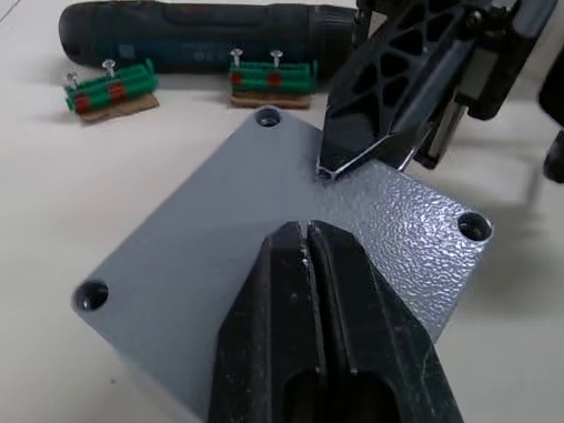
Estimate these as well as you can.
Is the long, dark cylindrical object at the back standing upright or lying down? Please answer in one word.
Lying
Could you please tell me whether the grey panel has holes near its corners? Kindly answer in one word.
Yes
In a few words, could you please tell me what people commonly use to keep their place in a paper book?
A bookmark
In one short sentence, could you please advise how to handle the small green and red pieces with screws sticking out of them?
Please grip them gently by their green sides, keeping clear of the protruding screws.
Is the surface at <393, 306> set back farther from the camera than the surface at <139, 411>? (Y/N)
N.
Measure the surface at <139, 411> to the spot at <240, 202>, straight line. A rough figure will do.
About 76 mm, straight-line.
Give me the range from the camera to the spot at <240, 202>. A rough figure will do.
Looks like 112 mm.
